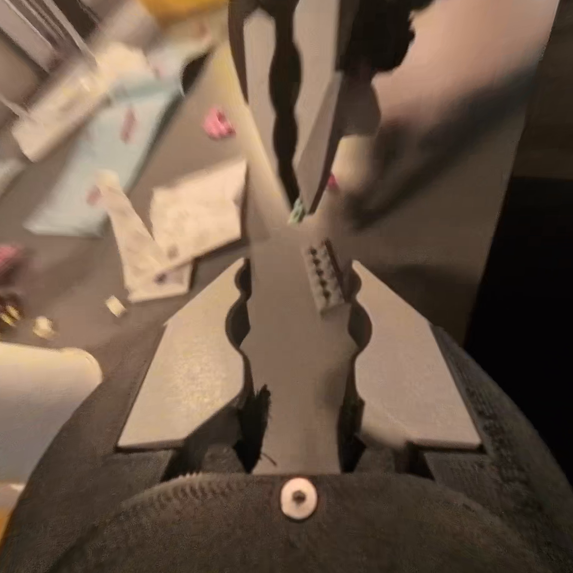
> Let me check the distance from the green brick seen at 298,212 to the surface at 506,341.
About 17.1cm.
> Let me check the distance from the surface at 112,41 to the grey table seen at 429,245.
About 70.5cm.
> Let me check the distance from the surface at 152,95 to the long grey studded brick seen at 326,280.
About 35.6cm.
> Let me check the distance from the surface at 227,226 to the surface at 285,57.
About 10.3cm.
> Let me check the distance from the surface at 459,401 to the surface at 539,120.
About 126.1cm.
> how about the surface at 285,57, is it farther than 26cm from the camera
No.
